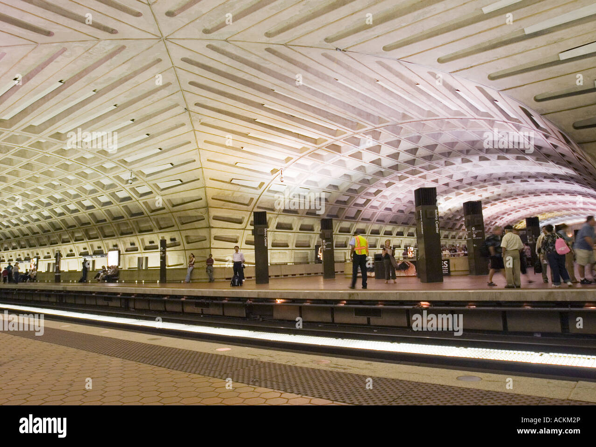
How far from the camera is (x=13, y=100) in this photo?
17.0 metres

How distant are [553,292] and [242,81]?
543 inches

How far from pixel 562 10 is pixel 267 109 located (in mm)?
12228

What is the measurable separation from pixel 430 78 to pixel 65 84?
14425 mm

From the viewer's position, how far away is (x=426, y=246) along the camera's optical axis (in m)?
12.7

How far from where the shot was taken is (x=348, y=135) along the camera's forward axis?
22051mm

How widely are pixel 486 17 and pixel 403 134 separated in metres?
11.4

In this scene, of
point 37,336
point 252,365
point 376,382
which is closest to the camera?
point 376,382

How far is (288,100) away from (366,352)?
45.9 feet

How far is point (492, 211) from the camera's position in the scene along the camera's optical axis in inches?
1972

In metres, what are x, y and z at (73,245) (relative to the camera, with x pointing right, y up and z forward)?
(-22.98, -2.28, 40.69)

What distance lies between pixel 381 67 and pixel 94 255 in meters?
34.2

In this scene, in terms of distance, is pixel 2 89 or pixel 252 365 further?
pixel 2 89

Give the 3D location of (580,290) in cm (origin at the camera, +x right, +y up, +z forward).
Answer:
(445, -105, 622)

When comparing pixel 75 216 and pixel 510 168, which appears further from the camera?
pixel 75 216

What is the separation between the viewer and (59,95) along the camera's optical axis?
17.0 metres

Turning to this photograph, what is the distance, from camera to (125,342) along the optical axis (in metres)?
7.90

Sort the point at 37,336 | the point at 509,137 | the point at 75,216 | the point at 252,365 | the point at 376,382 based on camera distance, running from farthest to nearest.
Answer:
the point at 75,216 > the point at 509,137 > the point at 37,336 > the point at 252,365 > the point at 376,382

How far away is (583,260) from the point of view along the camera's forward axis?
27.7ft

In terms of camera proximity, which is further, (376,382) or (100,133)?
(100,133)

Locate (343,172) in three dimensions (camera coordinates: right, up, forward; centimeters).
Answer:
(332, 370, 2891)

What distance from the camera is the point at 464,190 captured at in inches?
1508

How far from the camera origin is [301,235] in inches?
1460
